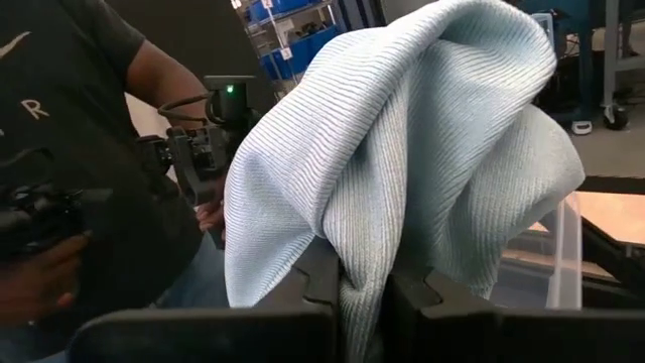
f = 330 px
- Check whether the distance from the camera to the blue towel at pixel 404,151 is below 20 centimeters. Write 1 for yes and 0 for no.
- 1
- Check whether the distance from the camera to pixel 429,36 is below 4.9 centimeters. Write 1 for yes and 0 for no.
- 0
- Check whether the distance from the camera to pixel 444,215 is below 6.3 centimeters. Write 1 for yes and 0 for no.
- 0
